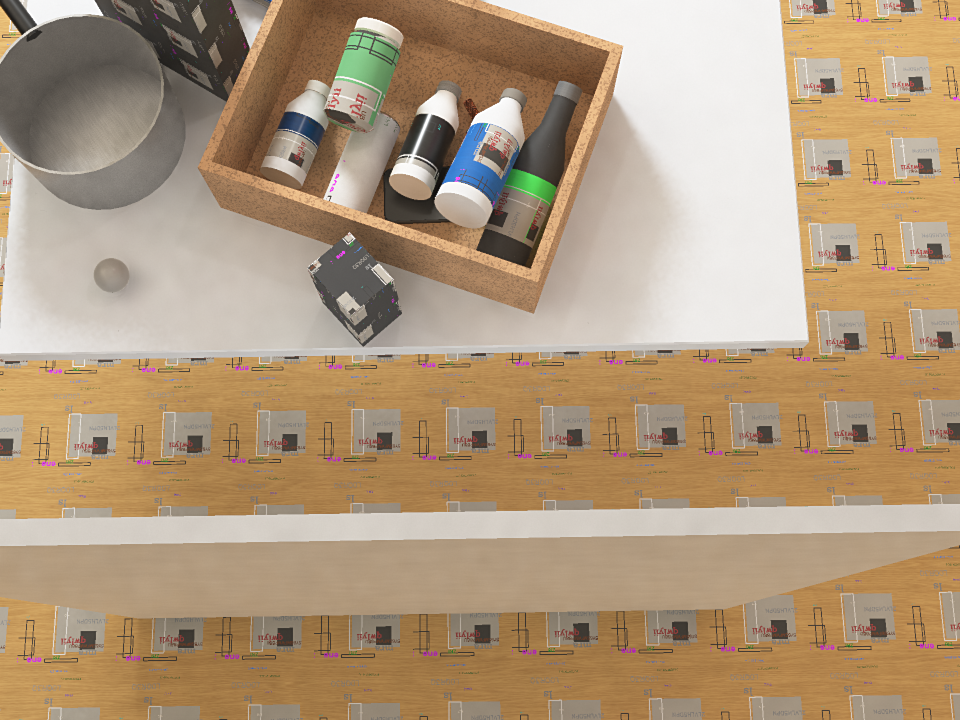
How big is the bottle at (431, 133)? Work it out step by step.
Real size ≈ 15.3 cm
Edges: (406, 196), (452, 82)
Size in pixels = √((452 - 406)² + (196 - 82)²) = 123 px
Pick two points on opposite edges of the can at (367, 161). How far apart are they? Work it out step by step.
Real size ≈ 5.2 cm
Edges: (343, 151), (384, 168)
Size in pixels = √((384 - 343)² + (168 - 151)²) = 44 px
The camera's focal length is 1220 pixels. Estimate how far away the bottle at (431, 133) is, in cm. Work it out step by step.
Distance from the camera = focal length × real size / size in pixels = 1220 × 15.3 / 123 = 151.8 cm
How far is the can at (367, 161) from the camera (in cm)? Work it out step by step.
Distance from the camera = focal length × real size / size in pixels = 1220 × 5.2 / 44 = 144.2 cm
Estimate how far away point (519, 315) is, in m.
1.44
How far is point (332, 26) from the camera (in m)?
1.53
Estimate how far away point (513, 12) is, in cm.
140.5
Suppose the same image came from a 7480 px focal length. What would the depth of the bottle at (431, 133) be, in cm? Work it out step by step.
Distance from the camera = focal length × real size / size in pixels = 7480 × 15.3 / 123 = 930.4 cm
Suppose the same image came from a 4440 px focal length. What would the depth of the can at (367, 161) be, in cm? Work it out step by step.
Distance from the camera = focal length × real size / size in pixels = 4440 × 5.2 / 44 = 524.7 cm
